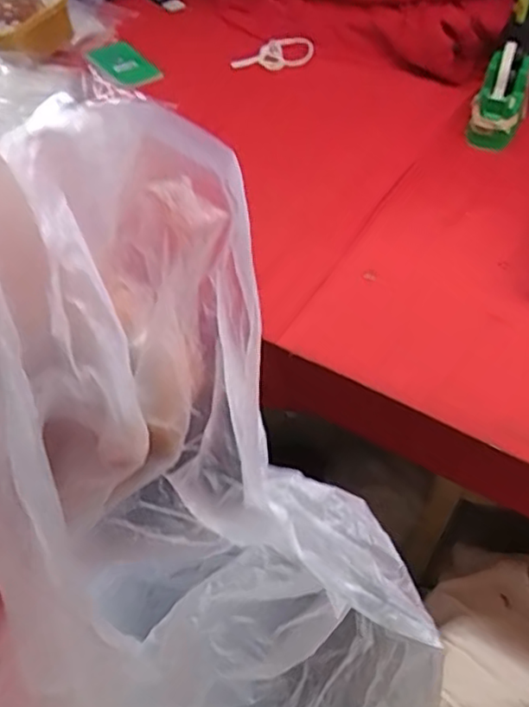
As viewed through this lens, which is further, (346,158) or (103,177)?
(346,158)

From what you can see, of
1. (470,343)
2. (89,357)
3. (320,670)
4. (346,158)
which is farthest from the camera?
(346,158)

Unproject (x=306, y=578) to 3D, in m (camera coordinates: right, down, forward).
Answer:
(0.022, 0.119, 0.327)

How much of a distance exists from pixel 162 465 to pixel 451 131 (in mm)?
949

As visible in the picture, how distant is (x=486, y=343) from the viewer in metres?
0.79

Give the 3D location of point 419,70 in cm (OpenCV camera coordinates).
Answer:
(28.1, -50.9, 117.3)

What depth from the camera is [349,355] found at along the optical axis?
91.1 centimetres

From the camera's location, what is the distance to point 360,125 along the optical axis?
1231mm

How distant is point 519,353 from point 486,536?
0.24 meters

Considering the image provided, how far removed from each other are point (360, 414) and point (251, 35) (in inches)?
34.43

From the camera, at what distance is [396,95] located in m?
1.19

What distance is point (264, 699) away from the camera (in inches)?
11.88

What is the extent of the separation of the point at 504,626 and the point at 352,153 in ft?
2.82

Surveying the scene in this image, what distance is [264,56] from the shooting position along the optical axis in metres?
1.17

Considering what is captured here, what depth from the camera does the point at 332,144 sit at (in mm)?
1245

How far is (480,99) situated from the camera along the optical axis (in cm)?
101.7

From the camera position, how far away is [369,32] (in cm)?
115.6

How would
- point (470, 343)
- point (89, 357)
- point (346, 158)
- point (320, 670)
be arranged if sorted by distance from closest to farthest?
point (89, 357), point (320, 670), point (470, 343), point (346, 158)

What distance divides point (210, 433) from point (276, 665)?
114 millimetres

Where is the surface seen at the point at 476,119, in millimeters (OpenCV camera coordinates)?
(332, -363, 1006)

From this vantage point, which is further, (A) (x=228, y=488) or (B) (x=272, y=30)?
(B) (x=272, y=30)

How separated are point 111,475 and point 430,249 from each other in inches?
27.52

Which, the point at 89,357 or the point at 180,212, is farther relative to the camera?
the point at 180,212
